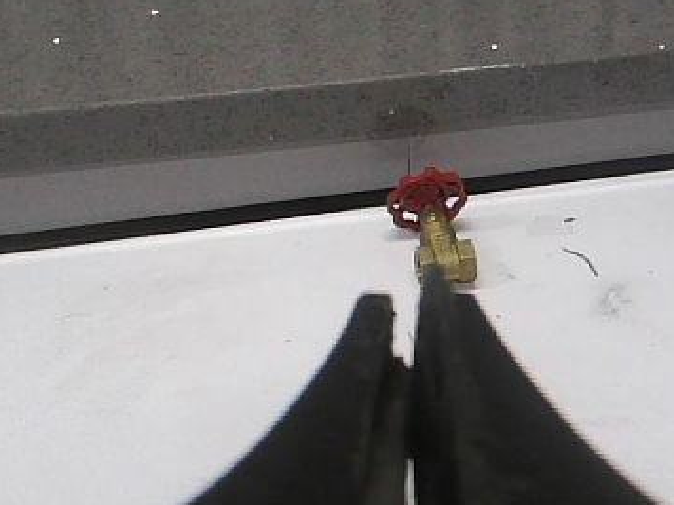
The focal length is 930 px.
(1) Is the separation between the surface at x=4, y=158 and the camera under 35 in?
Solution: yep
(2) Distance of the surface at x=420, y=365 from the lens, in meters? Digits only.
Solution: 0.126
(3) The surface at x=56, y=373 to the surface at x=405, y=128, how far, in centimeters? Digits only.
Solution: 25.2
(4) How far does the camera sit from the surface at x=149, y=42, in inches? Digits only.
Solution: 25.5
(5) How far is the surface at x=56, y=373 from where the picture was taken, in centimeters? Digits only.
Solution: 52.4
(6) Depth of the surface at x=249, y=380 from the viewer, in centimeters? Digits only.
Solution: 50.6
